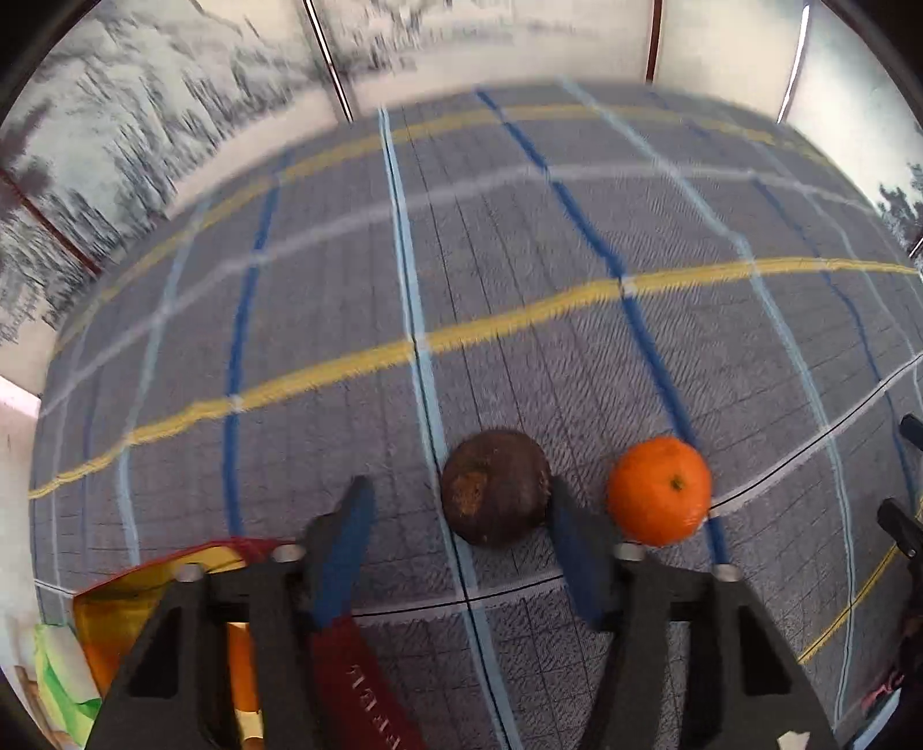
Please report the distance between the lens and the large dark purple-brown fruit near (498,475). 9.7 cm
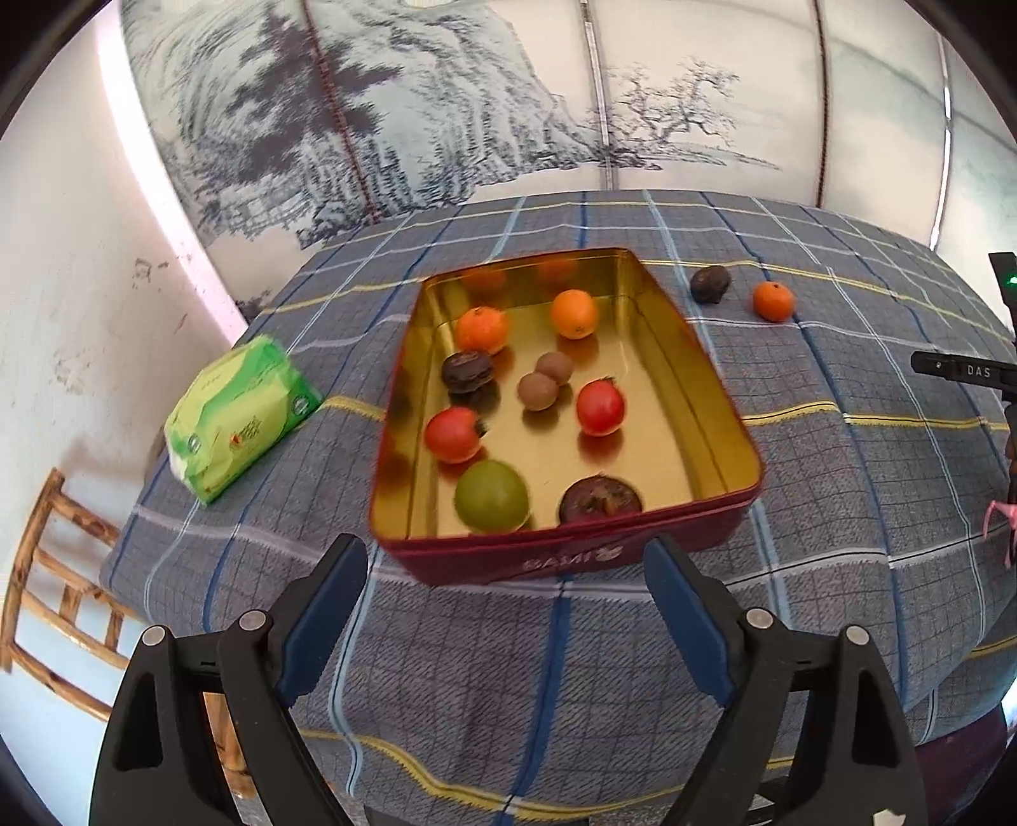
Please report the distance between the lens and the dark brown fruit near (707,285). 28.7 cm
